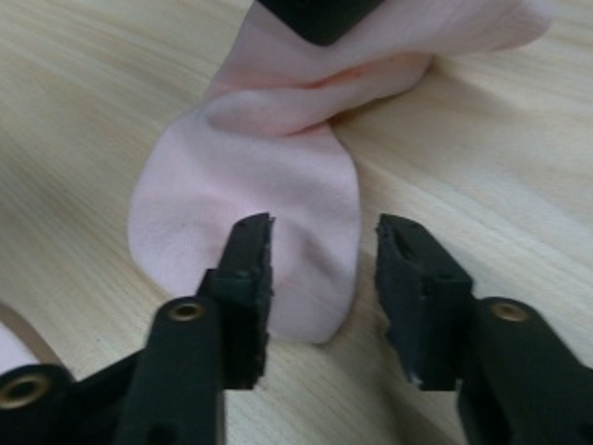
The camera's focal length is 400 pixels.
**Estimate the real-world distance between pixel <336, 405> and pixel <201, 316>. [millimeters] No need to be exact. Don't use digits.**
Fifty-seven millimetres

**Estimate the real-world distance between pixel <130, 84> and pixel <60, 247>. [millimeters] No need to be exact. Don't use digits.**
Seventy-three millimetres

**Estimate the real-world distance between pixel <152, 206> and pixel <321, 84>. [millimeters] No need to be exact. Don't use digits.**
Sixty-four millimetres

